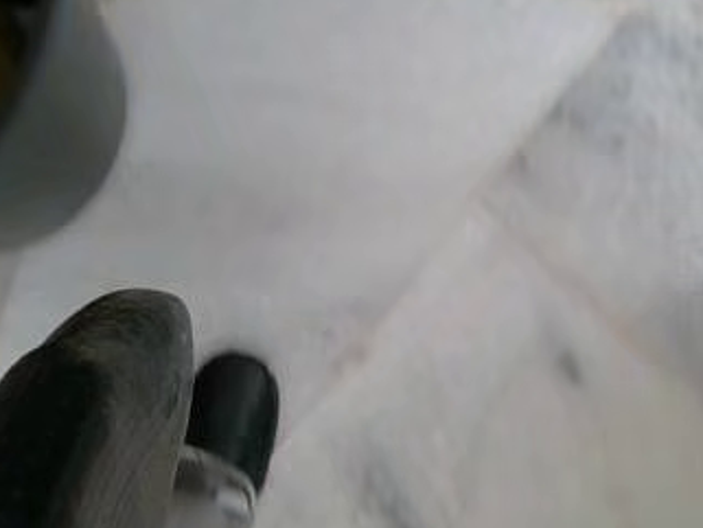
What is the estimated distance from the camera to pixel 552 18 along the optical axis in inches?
27.28

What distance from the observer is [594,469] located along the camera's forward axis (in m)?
0.686

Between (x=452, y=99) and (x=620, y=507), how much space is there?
0.337 m

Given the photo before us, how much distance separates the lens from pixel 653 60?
698 millimetres

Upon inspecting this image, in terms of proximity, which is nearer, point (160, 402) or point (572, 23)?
point (160, 402)

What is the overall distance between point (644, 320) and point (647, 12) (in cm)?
24.0

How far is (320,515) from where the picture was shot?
66.7 centimetres

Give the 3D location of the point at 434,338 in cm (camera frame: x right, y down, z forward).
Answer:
(6.1, 5.6, 67.9)

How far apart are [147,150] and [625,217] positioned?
1.217 ft

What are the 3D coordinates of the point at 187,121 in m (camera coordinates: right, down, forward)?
(-0.127, -0.109, 0.675)

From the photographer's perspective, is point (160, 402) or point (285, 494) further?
point (285, 494)

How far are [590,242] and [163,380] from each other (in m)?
0.641

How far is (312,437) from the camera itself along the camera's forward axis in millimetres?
670

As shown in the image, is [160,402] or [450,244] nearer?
[160,402]

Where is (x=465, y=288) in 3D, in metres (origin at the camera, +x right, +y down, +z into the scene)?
(0.085, 0.018, 0.682)

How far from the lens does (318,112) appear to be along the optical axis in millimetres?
681

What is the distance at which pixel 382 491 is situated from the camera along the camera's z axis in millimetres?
671

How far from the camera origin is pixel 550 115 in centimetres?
69.1

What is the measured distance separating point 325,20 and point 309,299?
0.703ft

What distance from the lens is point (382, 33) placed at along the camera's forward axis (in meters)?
0.685

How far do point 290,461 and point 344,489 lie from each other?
4.6cm
